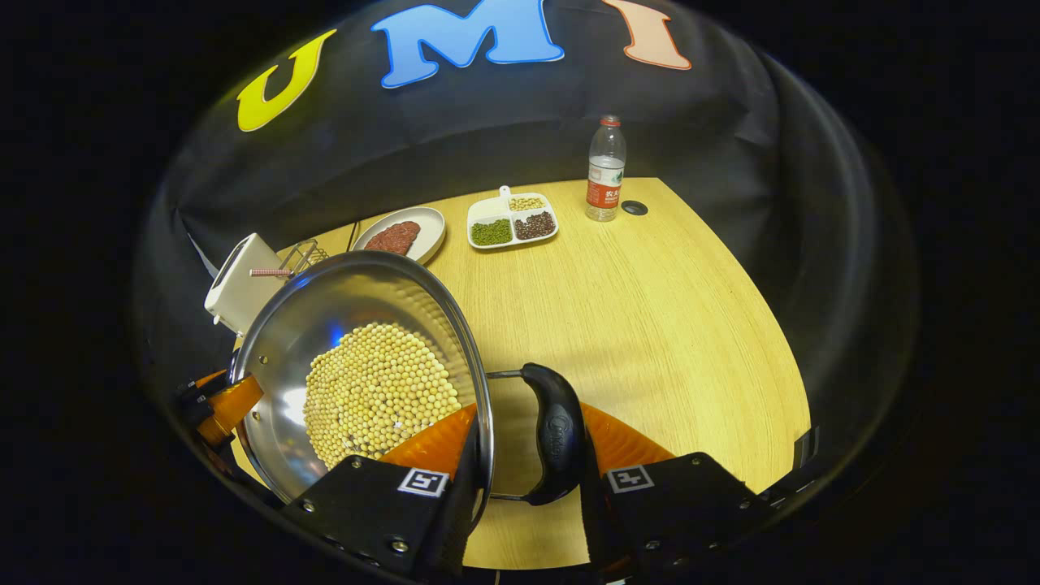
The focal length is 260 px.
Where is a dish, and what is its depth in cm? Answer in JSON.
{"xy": [512, 219], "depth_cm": 44.7}
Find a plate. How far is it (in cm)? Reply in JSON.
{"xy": [431, 230], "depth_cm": 47.2}
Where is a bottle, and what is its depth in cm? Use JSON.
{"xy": [605, 166], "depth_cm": 35.2}
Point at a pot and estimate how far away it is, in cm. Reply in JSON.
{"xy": [357, 292], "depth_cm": 18.8}
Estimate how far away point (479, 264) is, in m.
0.409
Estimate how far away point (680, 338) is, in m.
0.286
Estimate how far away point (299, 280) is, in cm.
16.9
